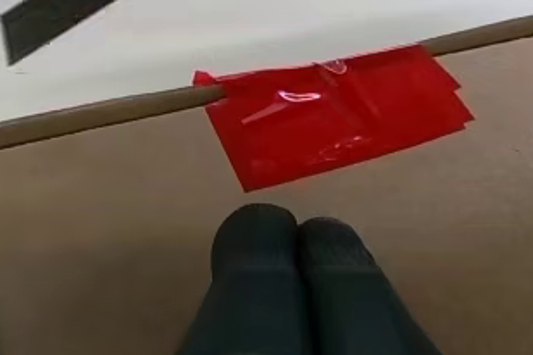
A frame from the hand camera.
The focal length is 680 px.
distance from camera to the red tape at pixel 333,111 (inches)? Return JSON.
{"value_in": 5.5}
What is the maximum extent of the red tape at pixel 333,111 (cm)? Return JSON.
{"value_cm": 5.2}
